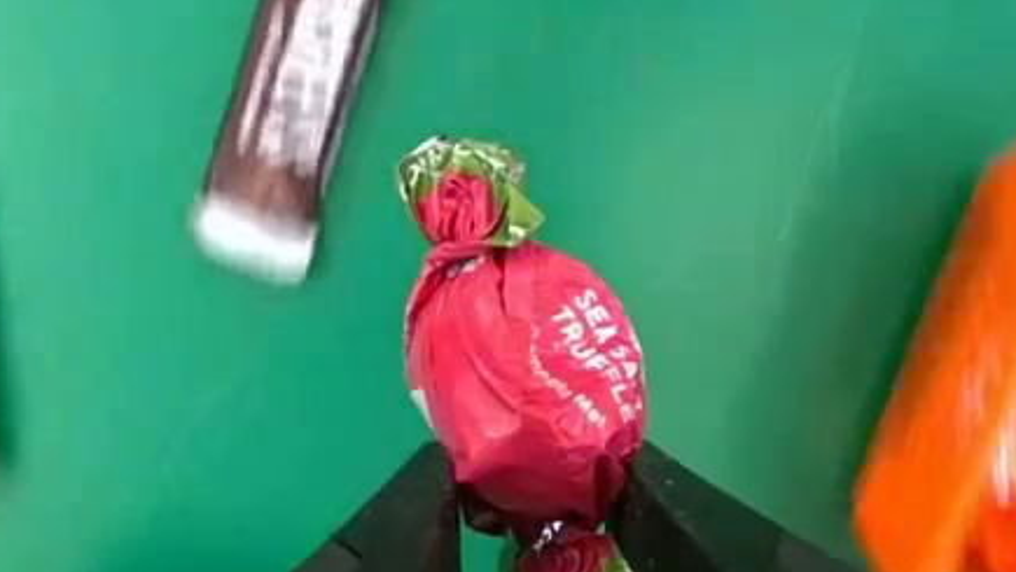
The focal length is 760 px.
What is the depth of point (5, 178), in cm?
19.0
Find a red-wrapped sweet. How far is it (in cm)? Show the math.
Location: (519, 339)
Edge pixels: (433, 424), (634, 337)
Size in pixels = √((634 − 433)² + (424 − 337)²) = 219 px
True size ≈ 2.8 cm
Distance from the camera = focal length × true size / size in pixels = 760 × 2.8 / 219 = 9.7 cm
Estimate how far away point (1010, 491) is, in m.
0.163
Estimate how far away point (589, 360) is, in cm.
9.4
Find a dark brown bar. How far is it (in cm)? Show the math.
Location: (255, 218)
Edge pixels: (236, 83), (346, 116)
Size in pixels = √((346 − 236)² + (116 − 83)²) = 115 px
True size ≈ 2.7 cm
Distance from the camera = focal length × true size / size in pixels = 760 × 2.7 / 115 = 17.8 cm
